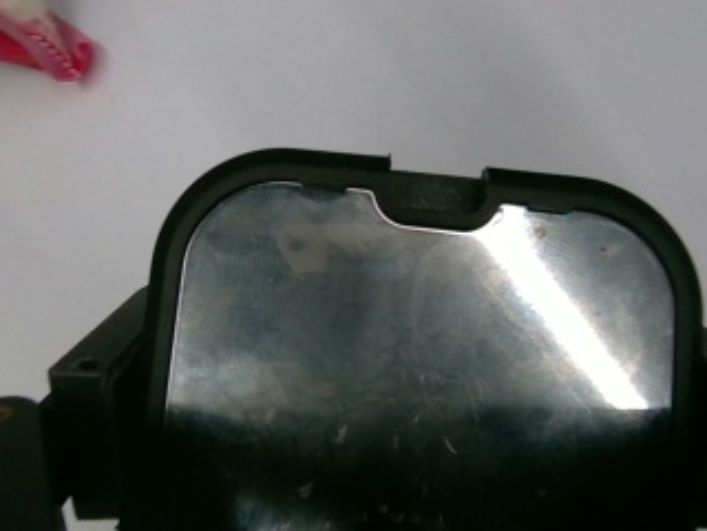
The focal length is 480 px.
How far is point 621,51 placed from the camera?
7.57 inches

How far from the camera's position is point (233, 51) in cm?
19.0

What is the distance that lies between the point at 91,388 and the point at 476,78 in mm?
176

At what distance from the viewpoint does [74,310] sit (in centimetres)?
18.0

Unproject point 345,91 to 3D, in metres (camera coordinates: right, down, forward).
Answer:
(-0.003, -0.068, 0.189)

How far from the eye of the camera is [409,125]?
0.19 meters

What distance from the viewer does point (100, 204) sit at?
0.602ft

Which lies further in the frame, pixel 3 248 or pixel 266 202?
pixel 3 248

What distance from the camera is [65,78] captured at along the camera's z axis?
0.19 meters

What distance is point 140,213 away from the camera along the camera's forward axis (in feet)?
0.60

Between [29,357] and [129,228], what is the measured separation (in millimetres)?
62

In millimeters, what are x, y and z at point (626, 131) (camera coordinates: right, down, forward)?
(106, -52, 190)

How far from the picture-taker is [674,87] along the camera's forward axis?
19.2 centimetres

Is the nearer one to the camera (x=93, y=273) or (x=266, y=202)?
(x=266, y=202)

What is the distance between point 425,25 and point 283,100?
6.4 centimetres

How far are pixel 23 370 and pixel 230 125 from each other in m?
0.12

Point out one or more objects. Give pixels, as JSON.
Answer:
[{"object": "clear lidded container", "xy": [418, 357]}]

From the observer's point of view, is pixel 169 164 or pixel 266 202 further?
pixel 169 164
